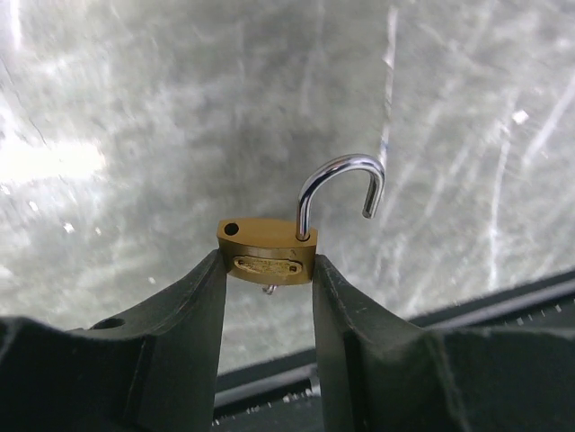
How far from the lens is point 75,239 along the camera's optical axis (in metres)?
0.15

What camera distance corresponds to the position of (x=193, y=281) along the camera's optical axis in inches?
4.20

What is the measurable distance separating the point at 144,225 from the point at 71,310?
5.7cm

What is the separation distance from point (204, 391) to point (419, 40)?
0.16m

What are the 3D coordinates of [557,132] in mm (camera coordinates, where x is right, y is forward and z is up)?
(161, 207, 51)

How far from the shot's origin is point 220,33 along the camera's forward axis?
132 millimetres

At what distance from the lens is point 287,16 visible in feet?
0.45

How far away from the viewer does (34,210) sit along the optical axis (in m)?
0.14

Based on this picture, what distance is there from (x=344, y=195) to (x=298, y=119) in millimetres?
48

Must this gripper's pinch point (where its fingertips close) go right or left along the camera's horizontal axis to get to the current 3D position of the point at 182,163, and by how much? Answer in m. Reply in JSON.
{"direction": "left", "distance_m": 0.038}

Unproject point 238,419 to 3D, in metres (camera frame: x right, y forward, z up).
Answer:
(-0.033, 0.242, -0.140)

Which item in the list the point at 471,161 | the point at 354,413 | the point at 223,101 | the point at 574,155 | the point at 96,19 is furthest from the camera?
the point at 574,155

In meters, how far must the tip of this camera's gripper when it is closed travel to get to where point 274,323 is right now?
0.08

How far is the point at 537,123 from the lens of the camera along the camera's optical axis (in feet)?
0.65

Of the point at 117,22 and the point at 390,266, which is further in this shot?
the point at 390,266

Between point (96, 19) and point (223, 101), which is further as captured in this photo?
point (223, 101)

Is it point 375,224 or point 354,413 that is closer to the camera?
point 354,413

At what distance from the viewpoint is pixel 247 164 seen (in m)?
0.16

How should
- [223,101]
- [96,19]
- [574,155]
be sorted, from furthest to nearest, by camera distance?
[574,155]
[223,101]
[96,19]

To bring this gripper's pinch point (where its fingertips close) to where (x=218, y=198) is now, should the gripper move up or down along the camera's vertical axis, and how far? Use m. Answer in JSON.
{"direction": "up", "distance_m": 0.027}

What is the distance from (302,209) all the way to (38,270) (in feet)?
0.40

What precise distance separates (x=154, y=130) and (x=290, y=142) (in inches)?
2.29

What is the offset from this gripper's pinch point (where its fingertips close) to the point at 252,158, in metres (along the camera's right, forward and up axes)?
(-0.009, 0.010, 0.044)

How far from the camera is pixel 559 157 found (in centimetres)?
21.7

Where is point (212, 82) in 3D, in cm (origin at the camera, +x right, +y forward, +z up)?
(-2.9, 13.9, 5.4)

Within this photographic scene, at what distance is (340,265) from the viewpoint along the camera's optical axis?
8.06 inches
